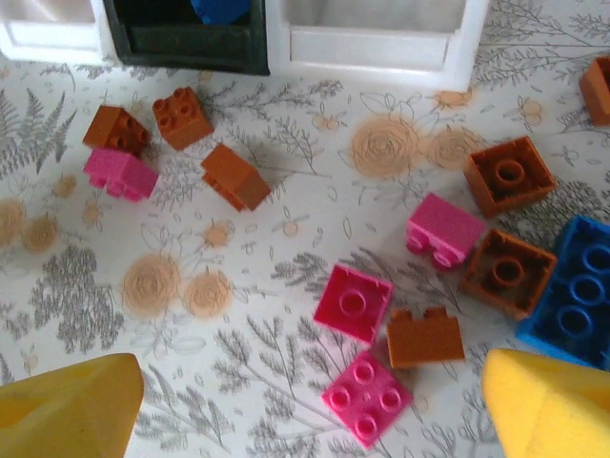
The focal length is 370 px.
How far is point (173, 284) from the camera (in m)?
0.234
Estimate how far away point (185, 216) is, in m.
0.250
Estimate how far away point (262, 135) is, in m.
0.257
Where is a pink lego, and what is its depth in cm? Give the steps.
Location: (367, 398)
Edges: (343, 422), (390, 374)
Size in the image = sqrt((390 - 343)**2 + (422 - 374)**2) = 67 px
Actual size ~ 3.1 cm
Depth = focal length * actual size / size in the image = 370 * 3.1 / 67 = 17.1 cm
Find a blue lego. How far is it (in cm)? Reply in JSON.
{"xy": [566, 328], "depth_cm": 16.5}
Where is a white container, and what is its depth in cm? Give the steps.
Location: (420, 43)
Edges: (268, 45), (477, 45)
Size in the image = 477 - 268 = 209 px
Actual size ~ 12.0 cm
Depth = focal length * actual size / size in the image = 370 * 12.0 / 209 = 21.2 cm
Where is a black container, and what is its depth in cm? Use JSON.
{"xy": [155, 32], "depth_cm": 25.3}
